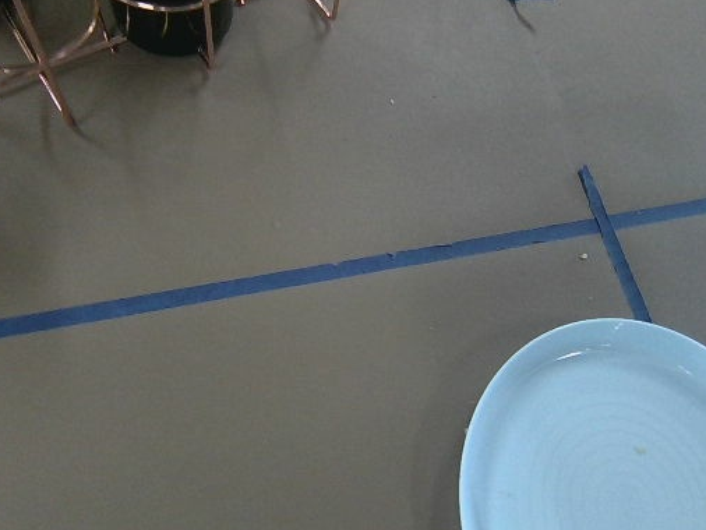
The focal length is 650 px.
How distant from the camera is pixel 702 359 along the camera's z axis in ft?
1.15

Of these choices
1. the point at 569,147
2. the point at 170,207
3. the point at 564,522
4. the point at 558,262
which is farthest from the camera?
the point at 569,147

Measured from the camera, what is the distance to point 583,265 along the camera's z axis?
0.38 meters

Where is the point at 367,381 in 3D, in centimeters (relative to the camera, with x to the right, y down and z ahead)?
(0.7, 6.0, 33.4)

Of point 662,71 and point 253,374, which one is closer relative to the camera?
point 253,374

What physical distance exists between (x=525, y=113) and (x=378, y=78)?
0.316 ft

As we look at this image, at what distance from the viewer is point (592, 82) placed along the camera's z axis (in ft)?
1.42

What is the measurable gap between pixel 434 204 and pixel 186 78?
0.17 m

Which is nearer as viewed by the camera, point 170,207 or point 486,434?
point 486,434

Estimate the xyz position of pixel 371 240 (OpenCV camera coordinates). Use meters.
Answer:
(0.011, -0.014, 0.364)

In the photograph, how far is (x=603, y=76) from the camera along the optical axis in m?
0.44

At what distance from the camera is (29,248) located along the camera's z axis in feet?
1.09

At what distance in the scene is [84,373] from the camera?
0.31 m

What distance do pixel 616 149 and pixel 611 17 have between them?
112 mm

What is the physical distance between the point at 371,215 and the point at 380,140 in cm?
5.1

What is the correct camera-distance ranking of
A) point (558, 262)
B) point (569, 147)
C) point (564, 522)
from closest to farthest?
point (564, 522)
point (558, 262)
point (569, 147)

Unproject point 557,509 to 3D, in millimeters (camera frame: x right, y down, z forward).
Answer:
(100, 120, 322)

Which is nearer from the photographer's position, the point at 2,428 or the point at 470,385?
the point at 2,428

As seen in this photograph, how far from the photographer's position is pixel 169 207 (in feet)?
1.16

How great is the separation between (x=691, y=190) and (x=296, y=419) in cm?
28.6

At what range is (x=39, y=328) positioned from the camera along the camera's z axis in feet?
1.04

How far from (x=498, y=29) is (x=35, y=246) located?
1.050 feet

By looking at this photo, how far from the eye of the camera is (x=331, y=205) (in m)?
0.37
